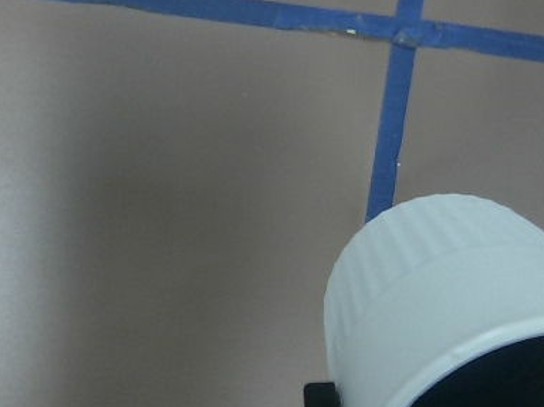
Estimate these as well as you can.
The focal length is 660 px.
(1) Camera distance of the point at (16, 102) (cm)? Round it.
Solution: It's roughly 25 centimeters from the lens.
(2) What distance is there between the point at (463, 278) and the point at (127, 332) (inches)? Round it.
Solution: Somewhere around 6 inches.
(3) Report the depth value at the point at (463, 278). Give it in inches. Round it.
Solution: 5 inches or so.
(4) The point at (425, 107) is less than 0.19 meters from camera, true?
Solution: No
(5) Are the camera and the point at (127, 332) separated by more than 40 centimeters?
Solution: No
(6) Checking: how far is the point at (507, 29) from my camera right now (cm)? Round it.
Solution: 25 centimeters from the camera.
